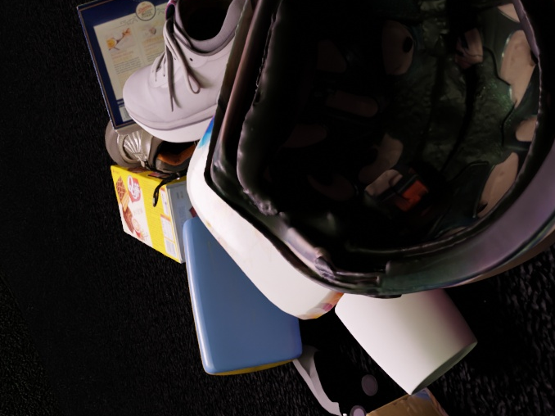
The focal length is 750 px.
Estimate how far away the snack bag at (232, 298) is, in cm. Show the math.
Endpoints: (196, 217), (224, 375)
Real size ~ 17.3 cm
Apparent size = sqrt((224 - 196)**2 + (375 - 217)**2) = 160 px
Depth = focal length * real size / apparent size = 750 * 17.3 / 160 = 81.1 cm
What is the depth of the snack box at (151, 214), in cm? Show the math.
Endpoints: (181, 176), (181, 263)
Real size ~ 12.4 cm
Apparent size = 263 - 176 = 87 px
Depth = focal length * real size / apparent size = 750 * 12.4 / 87 = 106.9 cm
